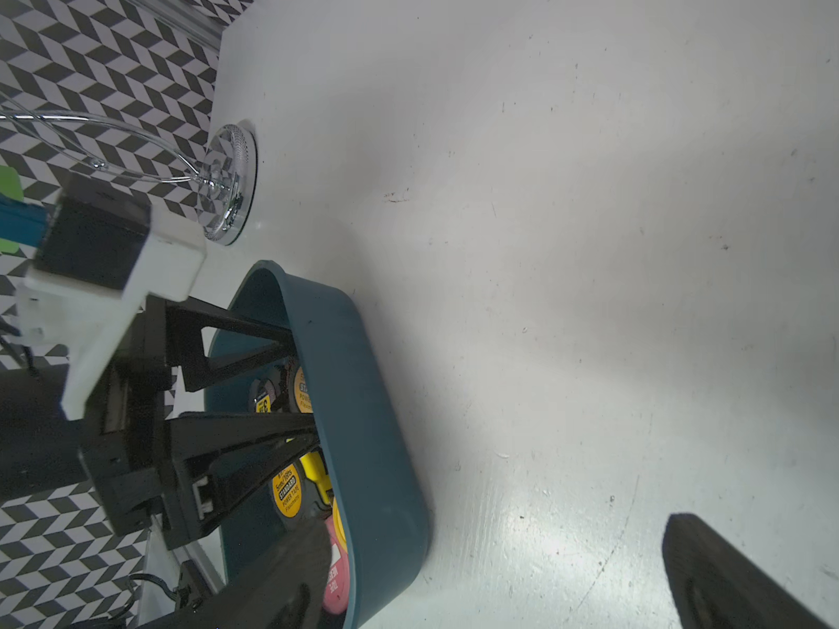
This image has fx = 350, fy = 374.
the box at x=375, y=435 offset from the jaw tips along pointing direction (cm):
11
the box at x=375, y=435 lateral side vs the fingertips:
left
